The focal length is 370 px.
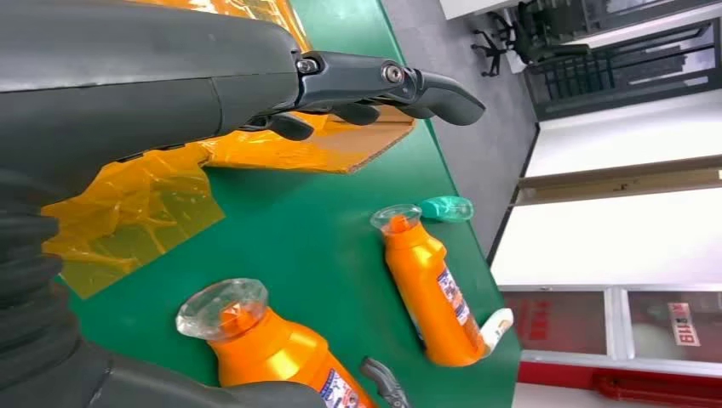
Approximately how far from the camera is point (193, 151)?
0.274 metres

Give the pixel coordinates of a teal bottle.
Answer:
(446,207)
